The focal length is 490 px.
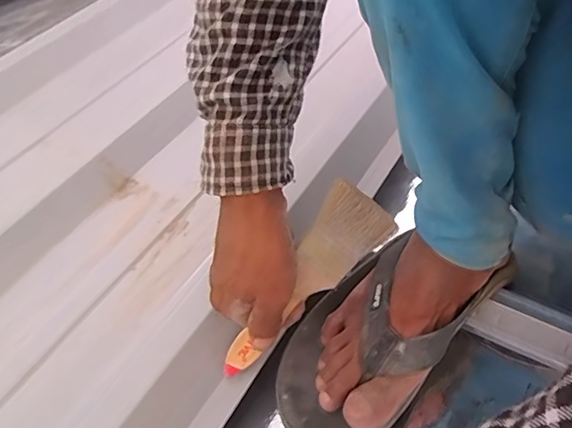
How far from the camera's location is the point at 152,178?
1.865 ft

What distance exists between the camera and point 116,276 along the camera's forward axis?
496mm

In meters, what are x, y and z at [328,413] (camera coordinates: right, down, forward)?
(0.038, 0.156, 0.402)

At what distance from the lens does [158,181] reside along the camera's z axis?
0.564 metres

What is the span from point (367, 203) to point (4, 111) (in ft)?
1.670

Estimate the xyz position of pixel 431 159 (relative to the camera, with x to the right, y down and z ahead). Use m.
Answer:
(0.092, -0.034, 0.291)

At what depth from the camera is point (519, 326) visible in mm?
416

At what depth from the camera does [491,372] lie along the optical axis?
49.1 centimetres

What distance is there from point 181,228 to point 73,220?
107mm

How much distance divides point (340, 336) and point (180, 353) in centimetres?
12.4

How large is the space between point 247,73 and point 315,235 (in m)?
0.126

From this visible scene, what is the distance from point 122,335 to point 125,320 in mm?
14

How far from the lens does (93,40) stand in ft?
2.360

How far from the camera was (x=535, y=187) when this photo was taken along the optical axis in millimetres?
336

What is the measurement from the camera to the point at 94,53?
0.716 m

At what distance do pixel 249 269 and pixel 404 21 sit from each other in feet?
0.641

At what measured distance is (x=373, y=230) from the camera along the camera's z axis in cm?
36.2

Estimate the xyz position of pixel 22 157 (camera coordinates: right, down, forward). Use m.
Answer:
(-0.279, -0.066, 0.611)
